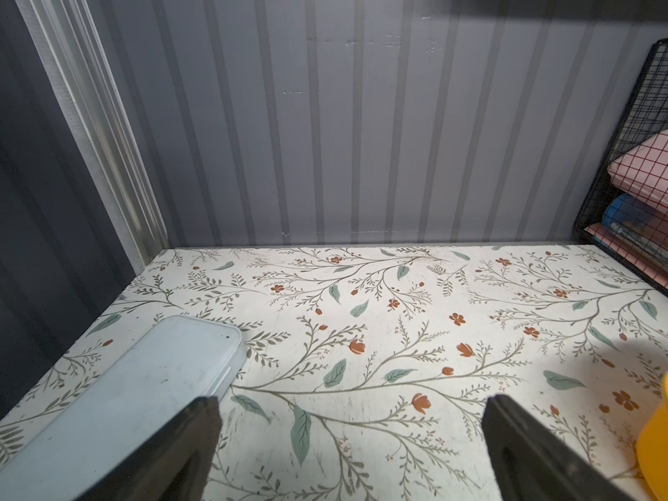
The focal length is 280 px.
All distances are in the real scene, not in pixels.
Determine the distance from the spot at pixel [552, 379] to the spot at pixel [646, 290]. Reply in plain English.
Best guess: 22.1 centimeters.
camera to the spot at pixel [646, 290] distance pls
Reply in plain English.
I'd say 32.9 centimeters.
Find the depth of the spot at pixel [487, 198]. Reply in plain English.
Around 43.1 centimeters.
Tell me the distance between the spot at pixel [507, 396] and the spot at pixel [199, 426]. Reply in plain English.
Estimated: 9.6 centimeters.
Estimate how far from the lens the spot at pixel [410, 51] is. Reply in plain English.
The spot at pixel [410, 51] sits about 33.8 centimeters away.
